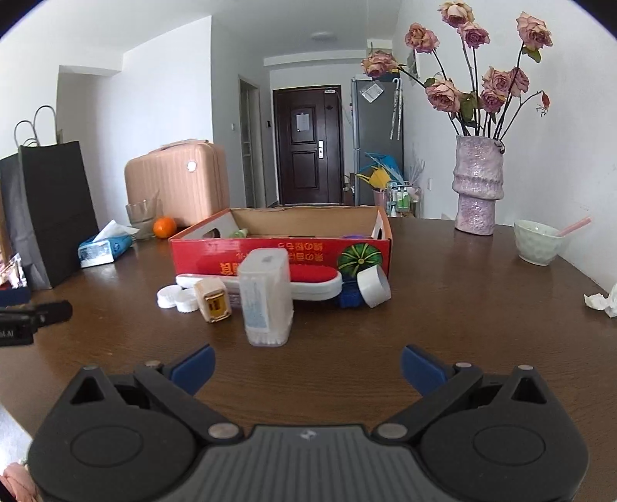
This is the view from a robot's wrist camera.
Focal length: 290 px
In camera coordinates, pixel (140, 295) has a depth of 0.39 m.
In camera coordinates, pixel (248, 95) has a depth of 3.49 m.
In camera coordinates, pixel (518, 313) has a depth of 0.30 m.
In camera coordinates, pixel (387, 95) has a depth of 2.56 m.
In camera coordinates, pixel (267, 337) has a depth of 0.27 m.
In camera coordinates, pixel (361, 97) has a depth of 2.62 m.
